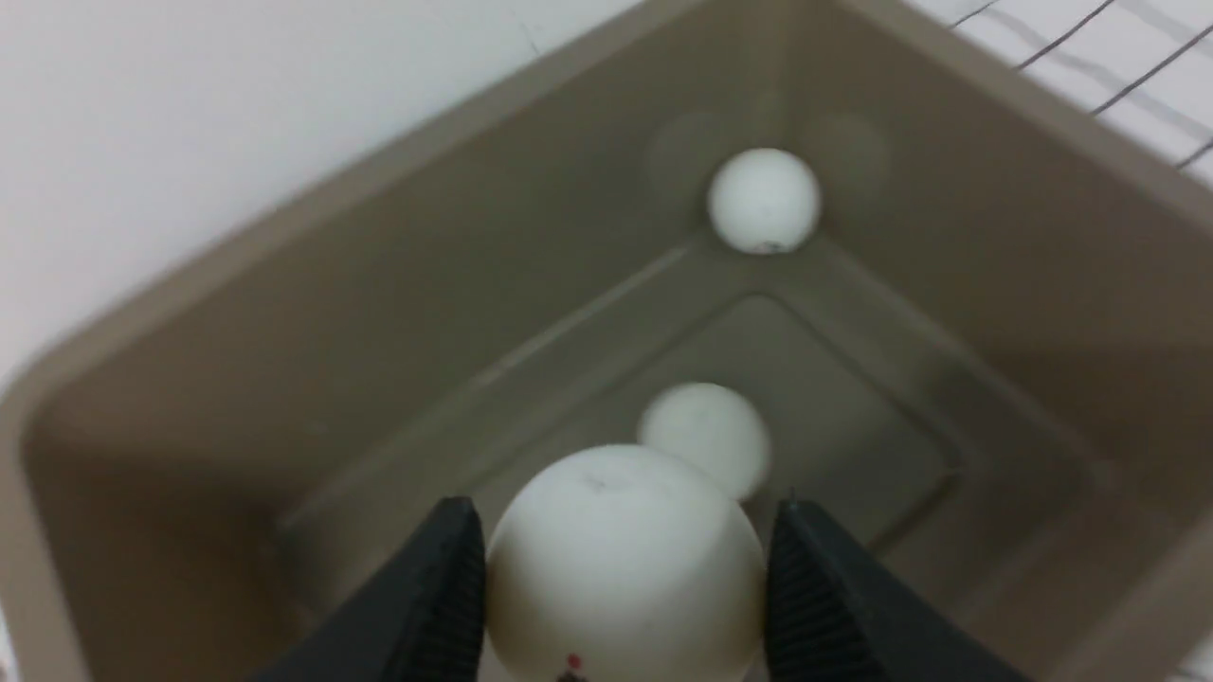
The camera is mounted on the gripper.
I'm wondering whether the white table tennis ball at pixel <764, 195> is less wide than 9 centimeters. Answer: yep
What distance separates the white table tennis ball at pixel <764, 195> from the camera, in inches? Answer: 11.8 inches
